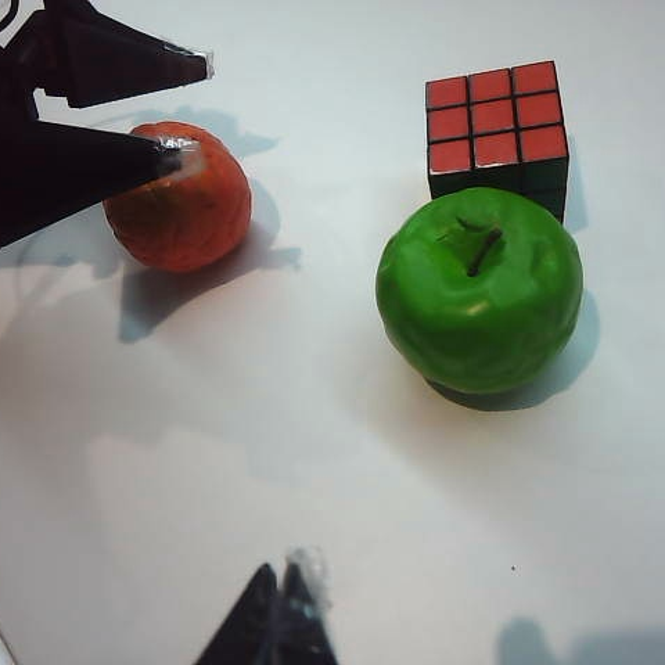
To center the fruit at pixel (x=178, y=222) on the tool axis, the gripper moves 7 cm to the left and 3 cm down.
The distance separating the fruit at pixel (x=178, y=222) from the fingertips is 23 cm.
